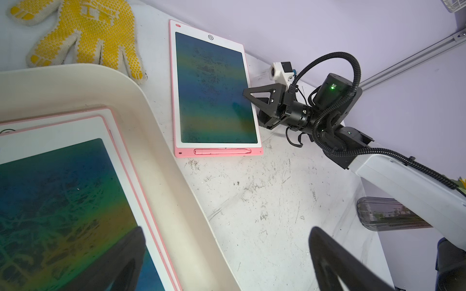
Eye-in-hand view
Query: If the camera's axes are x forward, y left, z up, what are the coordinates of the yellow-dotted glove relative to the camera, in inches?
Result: 10.3, 8.6, 7.1
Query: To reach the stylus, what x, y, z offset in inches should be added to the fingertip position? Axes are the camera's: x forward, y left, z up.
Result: 8.2, 2.2, 1.5
